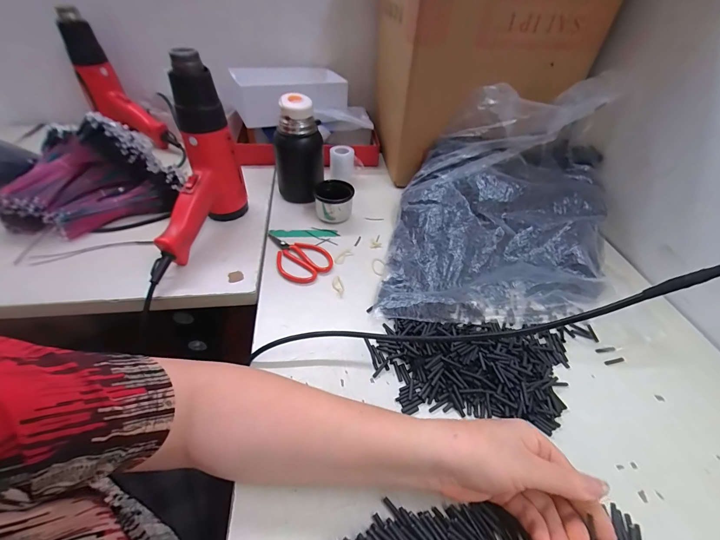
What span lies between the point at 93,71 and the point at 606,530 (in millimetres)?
1040

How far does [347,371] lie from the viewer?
0.377 m

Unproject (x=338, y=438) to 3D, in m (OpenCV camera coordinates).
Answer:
(-0.017, 0.136, 0.264)

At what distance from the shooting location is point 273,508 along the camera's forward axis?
0.924 feet

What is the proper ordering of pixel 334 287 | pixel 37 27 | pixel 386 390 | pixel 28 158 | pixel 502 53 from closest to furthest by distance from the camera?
pixel 386 390
pixel 334 287
pixel 502 53
pixel 28 158
pixel 37 27

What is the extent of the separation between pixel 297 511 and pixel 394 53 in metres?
0.743

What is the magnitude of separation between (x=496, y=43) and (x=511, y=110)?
0.332ft

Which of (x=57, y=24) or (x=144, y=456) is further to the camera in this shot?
(x=57, y=24)

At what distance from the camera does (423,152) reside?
618 mm

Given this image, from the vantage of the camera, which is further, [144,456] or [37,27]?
[37,27]

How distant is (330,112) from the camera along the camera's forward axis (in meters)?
0.664

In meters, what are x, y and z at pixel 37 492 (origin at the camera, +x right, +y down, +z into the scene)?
(-0.199, 0.137, 0.201)

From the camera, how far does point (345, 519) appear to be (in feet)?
0.911

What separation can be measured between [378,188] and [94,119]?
19.42 inches

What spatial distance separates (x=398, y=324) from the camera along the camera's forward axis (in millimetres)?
423

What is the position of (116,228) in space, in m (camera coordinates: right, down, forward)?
(-0.398, -0.067, 0.535)

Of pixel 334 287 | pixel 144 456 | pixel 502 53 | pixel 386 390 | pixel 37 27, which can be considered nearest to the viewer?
pixel 144 456

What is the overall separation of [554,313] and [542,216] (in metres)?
0.156

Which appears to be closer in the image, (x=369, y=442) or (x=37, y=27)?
(x=369, y=442)

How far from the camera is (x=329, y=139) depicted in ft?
2.415

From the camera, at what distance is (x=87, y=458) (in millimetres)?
216

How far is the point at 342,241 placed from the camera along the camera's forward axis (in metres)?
0.545

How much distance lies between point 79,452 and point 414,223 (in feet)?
1.499
